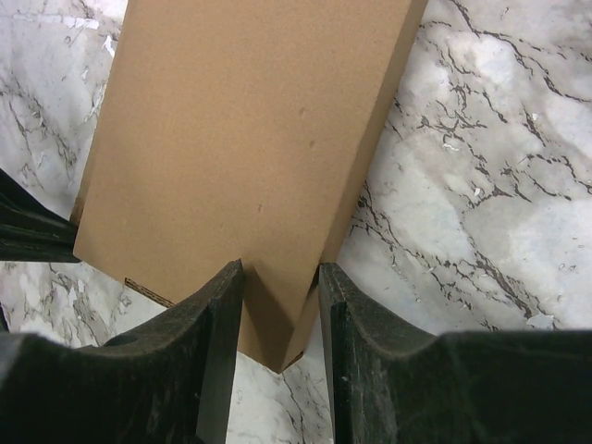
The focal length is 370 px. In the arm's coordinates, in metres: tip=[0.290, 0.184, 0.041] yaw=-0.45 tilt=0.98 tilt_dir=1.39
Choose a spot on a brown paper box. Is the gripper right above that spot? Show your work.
Brown paper box: pixel (245, 108)
Spot straight below the gripper: (281, 268)
Gap right in the picture ≈ -0.013 m
Gap up in the picture ≈ 0.066 m
Picture right, in the arm's axes = (cos(yaw), sin(yaw)) = (cos(-0.45), sin(-0.45)) = (0.900, -0.435)
Picture up, in the arm's axes = (-sin(yaw), cos(yaw)) = (0.435, 0.900)
Move = gap right × picture right + gap up × picture up = -0.013 × (0.900, -0.435) + 0.066 × (0.435, 0.900) = (0.017, 0.065) m
Goal = tip + move = (0.290, 0.184) + (0.017, 0.065) = (0.307, 0.249) m
Length of the move = √(0.017² + 0.065²) = 0.067 m
Lined up (within 0.02 m)? 0.067 ≥ 0.02, so no
